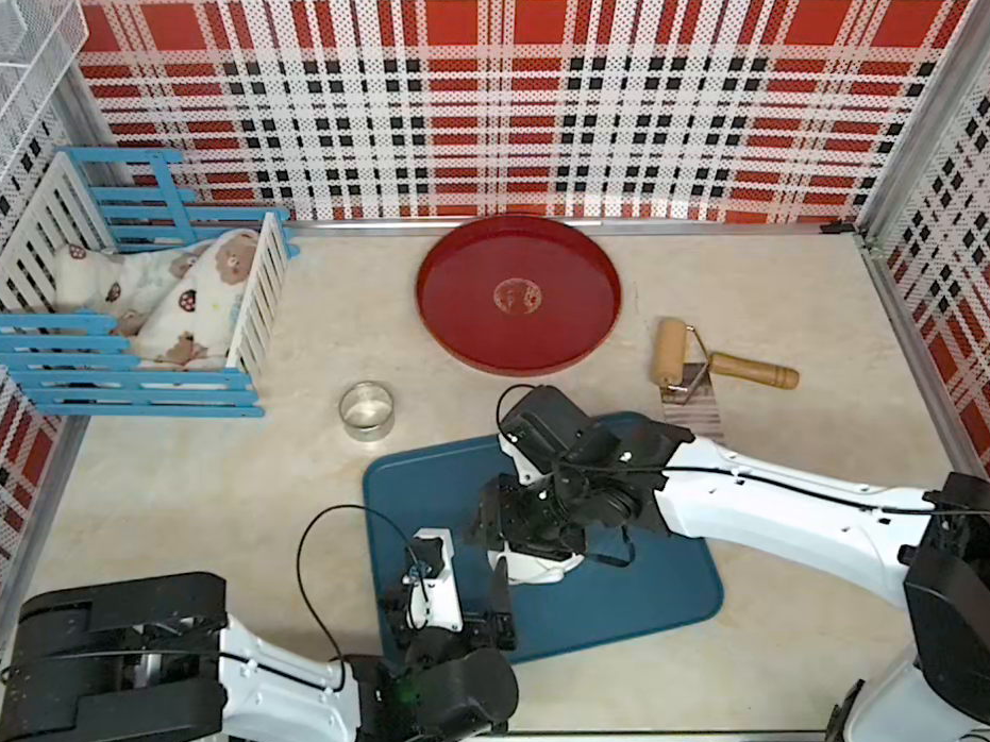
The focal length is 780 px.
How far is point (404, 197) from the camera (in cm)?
127.0
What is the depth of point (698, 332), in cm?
108.4
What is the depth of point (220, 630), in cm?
48.5
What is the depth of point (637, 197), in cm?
127.9
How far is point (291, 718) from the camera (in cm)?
52.6
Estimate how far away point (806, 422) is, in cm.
101.5
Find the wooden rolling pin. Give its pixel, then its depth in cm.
(681, 359), 105.1 cm
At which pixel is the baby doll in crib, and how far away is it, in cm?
(178, 305), 105.7 cm
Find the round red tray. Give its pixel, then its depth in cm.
(513, 297), 114.3 cm
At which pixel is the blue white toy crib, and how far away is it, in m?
(114, 290), 1.083 m
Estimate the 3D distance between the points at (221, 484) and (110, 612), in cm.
51.1
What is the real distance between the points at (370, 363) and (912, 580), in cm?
75.2
